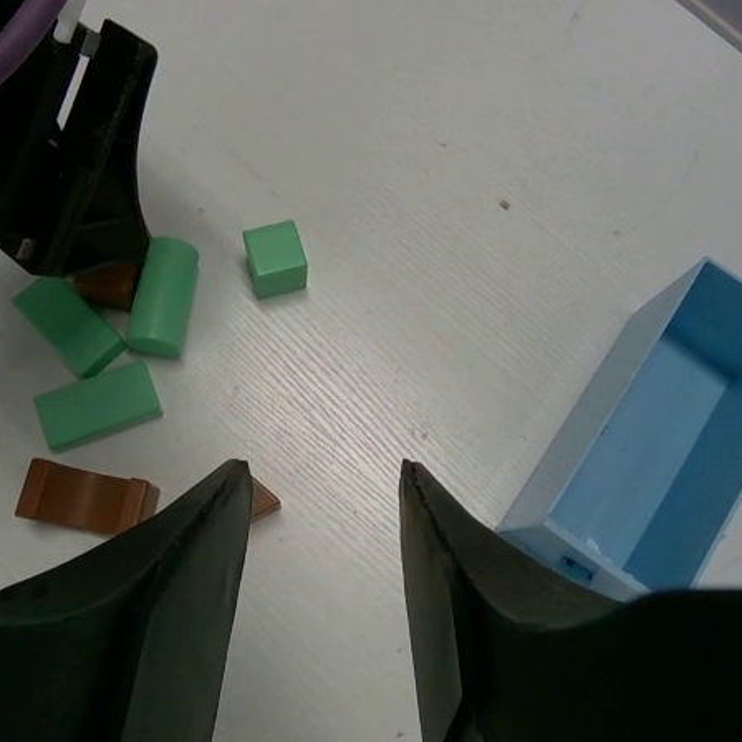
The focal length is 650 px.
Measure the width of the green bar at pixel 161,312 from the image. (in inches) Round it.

1 in

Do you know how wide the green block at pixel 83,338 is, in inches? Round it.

1 in

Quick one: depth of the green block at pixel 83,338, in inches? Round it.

14 in

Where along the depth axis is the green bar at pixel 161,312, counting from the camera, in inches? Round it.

14 in

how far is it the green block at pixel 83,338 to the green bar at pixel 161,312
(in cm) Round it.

5 cm

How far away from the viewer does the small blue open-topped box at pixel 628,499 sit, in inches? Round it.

14 in

